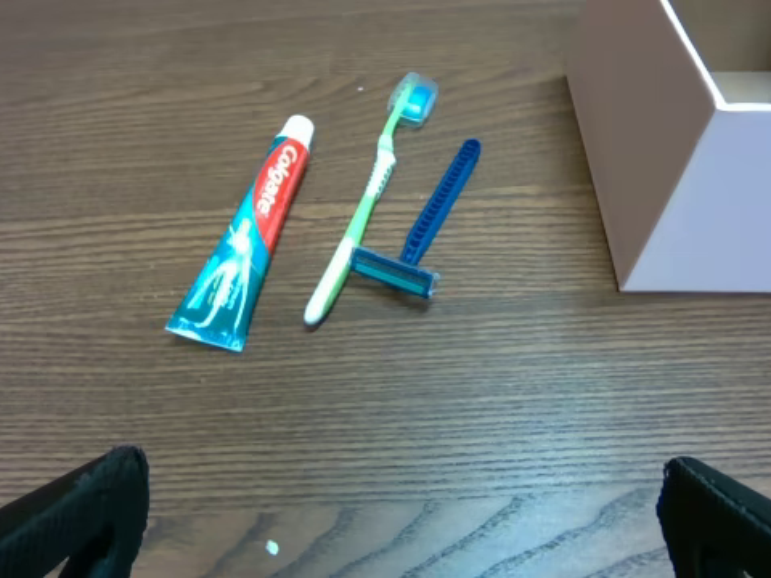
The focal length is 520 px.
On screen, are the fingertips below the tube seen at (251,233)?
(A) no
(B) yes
(B) yes
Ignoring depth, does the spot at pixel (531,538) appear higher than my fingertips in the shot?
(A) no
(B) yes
(A) no
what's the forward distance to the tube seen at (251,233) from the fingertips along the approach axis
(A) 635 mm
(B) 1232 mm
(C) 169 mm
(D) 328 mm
(C) 169 mm
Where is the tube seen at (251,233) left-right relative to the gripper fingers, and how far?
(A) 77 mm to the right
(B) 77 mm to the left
(B) 77 mm to the left
